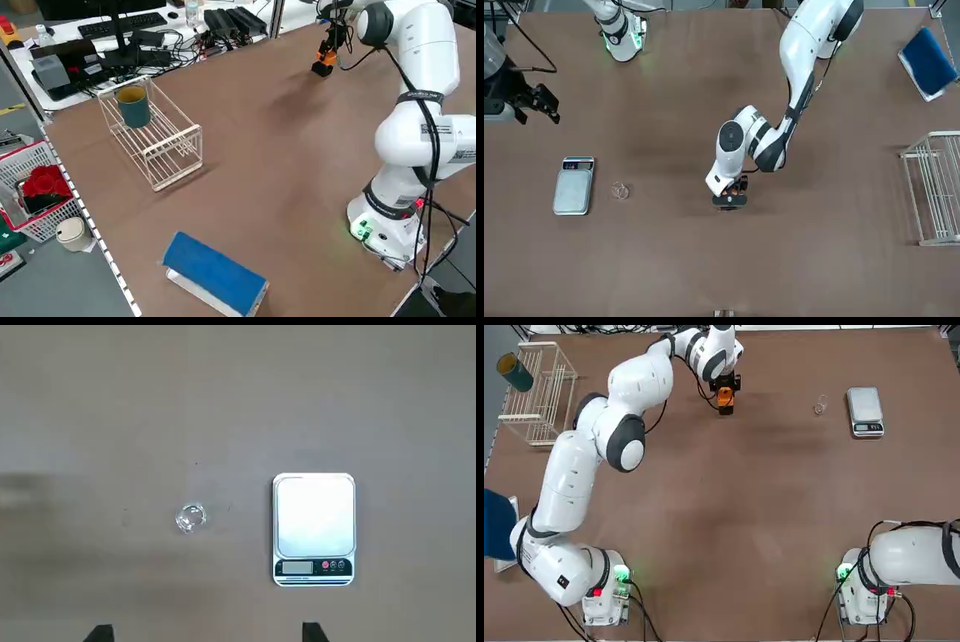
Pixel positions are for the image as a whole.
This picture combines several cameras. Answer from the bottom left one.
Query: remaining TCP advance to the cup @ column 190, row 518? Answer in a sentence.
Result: In the gripper's forward direction, the gap from the tips to the cup @ column 190, row 518 measures 43.4 cm.
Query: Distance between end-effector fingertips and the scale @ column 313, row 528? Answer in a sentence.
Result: The straight-line distance between the gripper tips and the scale @ column 313, row 528 is 43.5 cm.
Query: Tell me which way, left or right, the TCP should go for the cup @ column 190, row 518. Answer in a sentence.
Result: Aligning the TCP with the cup @ column 190, row 518 requires a shift to the left.
